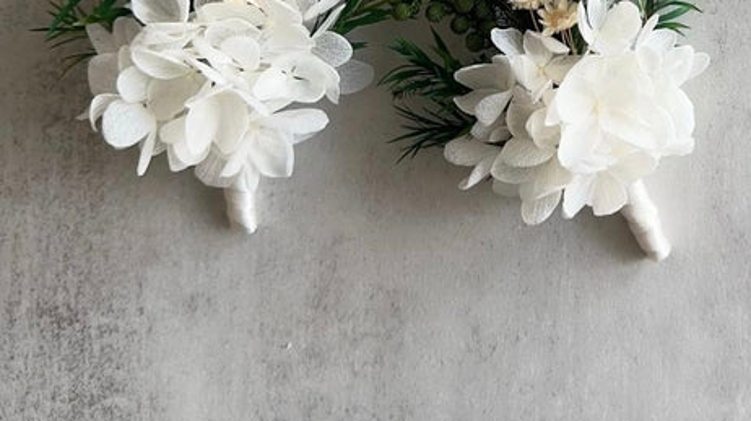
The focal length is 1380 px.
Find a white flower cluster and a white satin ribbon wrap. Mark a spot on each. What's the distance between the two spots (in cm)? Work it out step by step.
White flower cluster: at (221, 78), depth ~ 36.2 cm
White satin ribbon wrap: at (646, 223), depth ~ 39.3 cm
Offset in the image plane ~ 12.4 cm
Depth offset = 39.3 - 36.2 = 3.1 cm
Total distance = sqrt(offset in the image plane**2 + depth offset**2) = sqrt(12.4**2 + 3.1**2) = 12.8 cm
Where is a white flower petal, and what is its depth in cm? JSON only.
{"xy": [160, 2], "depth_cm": 36.9}
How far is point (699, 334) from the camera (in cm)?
40.3
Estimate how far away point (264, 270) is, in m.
0.41
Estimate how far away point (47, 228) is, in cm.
41.4
